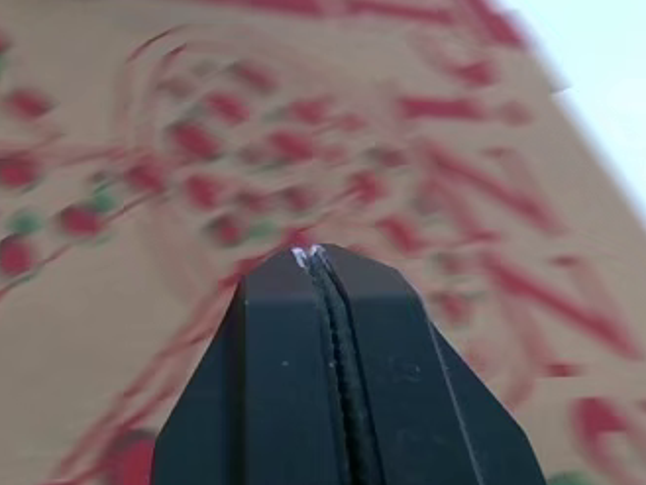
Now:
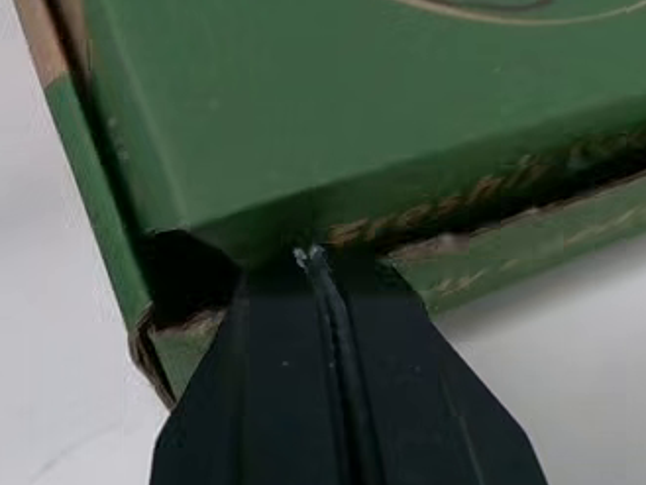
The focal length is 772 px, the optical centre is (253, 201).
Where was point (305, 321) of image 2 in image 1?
on the gripper
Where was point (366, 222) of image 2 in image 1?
out of view
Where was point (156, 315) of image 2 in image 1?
moved
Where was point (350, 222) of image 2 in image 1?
out of view
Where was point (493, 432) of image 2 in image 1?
on the gripper
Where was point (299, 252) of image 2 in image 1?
on the gripper
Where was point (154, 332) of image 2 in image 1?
on the gripper
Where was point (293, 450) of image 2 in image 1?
on the gripper
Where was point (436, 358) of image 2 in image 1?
on the gripper
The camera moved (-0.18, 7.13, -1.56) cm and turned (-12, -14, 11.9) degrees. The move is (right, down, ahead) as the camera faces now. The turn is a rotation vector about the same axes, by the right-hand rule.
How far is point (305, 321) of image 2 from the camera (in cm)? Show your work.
In image 1: it moves with the camera, so can't triangulate
Depth by eye ≈ 7.4 cm
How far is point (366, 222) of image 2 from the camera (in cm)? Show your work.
In image 1: out of view, so can't triangulate
Depth by eye ≈ 9.6 cm
